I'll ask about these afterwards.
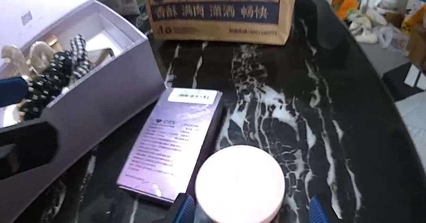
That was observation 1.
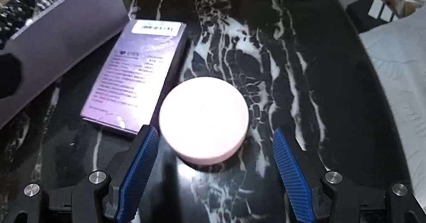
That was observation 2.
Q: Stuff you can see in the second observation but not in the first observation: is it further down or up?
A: down
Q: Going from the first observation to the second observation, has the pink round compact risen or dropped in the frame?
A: risen
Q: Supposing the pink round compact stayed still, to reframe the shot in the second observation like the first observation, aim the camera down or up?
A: up
